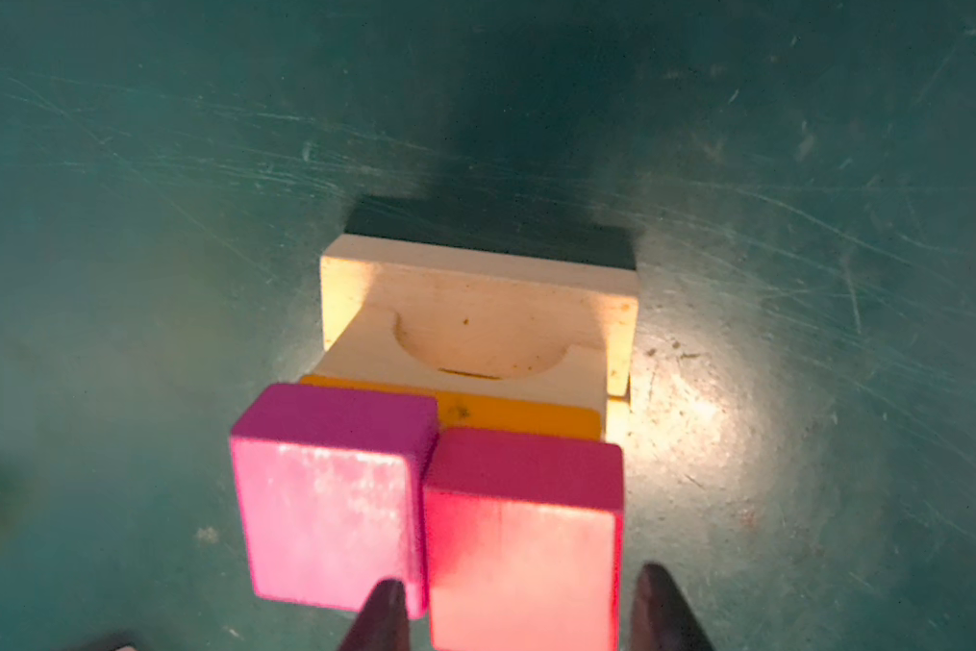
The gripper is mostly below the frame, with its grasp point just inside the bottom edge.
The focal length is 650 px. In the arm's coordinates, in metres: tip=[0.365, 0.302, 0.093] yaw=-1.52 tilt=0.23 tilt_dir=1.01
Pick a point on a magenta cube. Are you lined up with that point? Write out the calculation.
Magenta cube: at (334, 499)
Spot straight below the gripper: (501, 592)
Offset right in the image ≈ -0.025 m
Offset up in the image ≈ 0.011 m
Image right, in the arm's axes = (cos(yaw), sin(yaw)) = (cos(-1.52), sin(-1.52)) = (0.051, -0.999)
Image up, in the arm's axes = (-sin(yaw), cos(yaw)) = (0.999, 0.051)
Move = offset right * image right + offset up * image up = -0.025 * (0.051, -0.999) + 0.011 * (0.999, 0.051) = (0.010, 0.026) m
Goal = tip + move = (0.365, 0.302) + (0.010, 0.026) = (0.375, 0.328) m
Distance to move = sqrt(0.010^2 + 0.026^2) = 0.028 m
Lined up (within 0.02 m)? 0.028 >= 0.02, so no
